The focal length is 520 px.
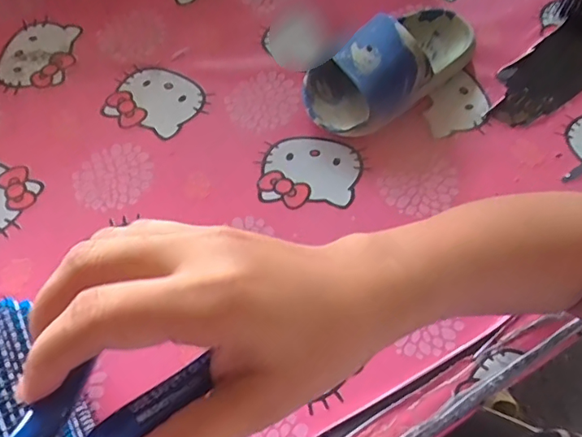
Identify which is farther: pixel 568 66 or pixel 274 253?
pixel 568 66

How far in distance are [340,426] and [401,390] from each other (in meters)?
0.050

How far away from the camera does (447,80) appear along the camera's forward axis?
0.479 m

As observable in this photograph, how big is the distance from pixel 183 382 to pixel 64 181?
0.314 m

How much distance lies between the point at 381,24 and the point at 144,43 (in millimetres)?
231

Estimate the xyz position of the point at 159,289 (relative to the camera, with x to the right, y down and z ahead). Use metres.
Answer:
(-0.040, 0.022, 0.162)

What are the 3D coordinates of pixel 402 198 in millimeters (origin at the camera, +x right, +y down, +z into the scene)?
(92, -16, 431)

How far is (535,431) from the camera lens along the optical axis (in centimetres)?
51.7

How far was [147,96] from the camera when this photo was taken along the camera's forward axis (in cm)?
48.4

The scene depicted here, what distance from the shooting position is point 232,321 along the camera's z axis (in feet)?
0.540

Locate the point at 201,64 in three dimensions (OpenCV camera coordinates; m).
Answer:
(-0.085, -0.146, 0.499)

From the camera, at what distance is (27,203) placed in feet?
1.432

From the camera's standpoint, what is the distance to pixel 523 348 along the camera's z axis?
37.6 cm

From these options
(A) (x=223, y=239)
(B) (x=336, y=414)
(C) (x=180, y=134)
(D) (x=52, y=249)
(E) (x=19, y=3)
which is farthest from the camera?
(E) (x=19, y=3)

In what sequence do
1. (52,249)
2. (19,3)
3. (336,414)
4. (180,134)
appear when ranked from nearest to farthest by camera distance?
(336,414) < (52,249) < (180,134) < (19,3)

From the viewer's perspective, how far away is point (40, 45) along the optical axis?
1.664 feet

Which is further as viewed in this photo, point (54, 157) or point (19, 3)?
point (19, 3)

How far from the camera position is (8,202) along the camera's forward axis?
43.7 centimetres

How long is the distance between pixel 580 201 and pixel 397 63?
19.7 cm

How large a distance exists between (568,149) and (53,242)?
44.0 centimetres

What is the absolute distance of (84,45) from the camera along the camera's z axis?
0.510m

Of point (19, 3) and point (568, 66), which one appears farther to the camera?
point (19, 3)

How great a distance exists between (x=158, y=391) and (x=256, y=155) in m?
0.295
